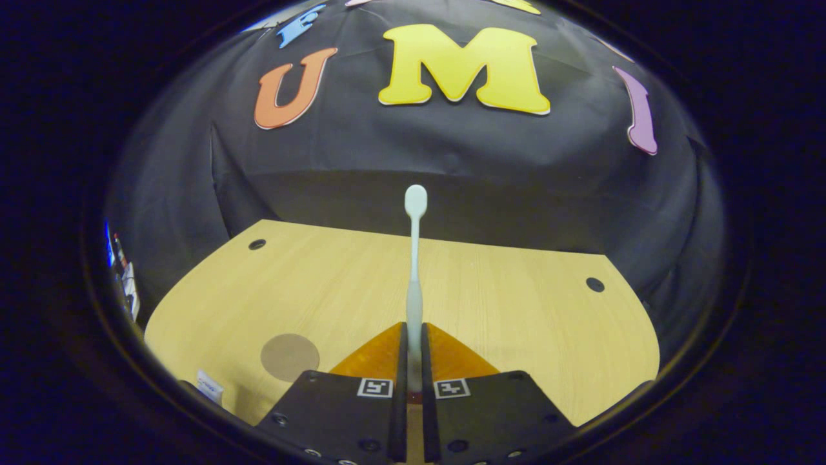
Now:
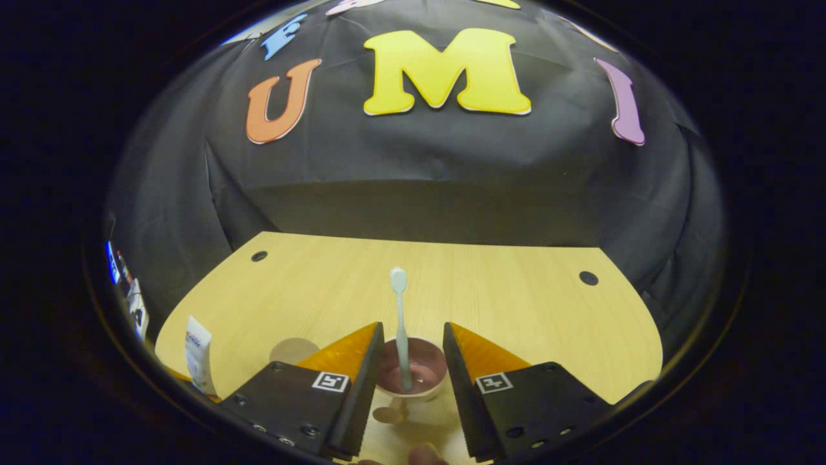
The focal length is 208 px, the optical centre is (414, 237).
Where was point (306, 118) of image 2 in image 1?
[317, 105]
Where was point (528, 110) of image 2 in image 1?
[547, 110]
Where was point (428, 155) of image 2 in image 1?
[443, 149]
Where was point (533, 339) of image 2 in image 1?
[541, 344]
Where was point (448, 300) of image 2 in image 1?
[455, 301]
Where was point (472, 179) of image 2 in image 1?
[486, 176]
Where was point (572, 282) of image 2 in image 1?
[579, 288]
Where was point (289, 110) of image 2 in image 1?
[300, 97]
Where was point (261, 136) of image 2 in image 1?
[269, 122]
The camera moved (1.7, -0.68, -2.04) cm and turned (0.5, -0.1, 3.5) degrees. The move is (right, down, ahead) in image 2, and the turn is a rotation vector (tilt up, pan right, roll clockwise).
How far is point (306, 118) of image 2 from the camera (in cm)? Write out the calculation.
In image 1: (317, 105)
Lens distortion: too large to triangulate
Depth by eye ~ 40.1 cm
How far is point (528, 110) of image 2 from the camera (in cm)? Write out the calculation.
In image 1: (547, 110)
Lens distortion: too large to triangulate
Depth by eye ~ 30.3 cm
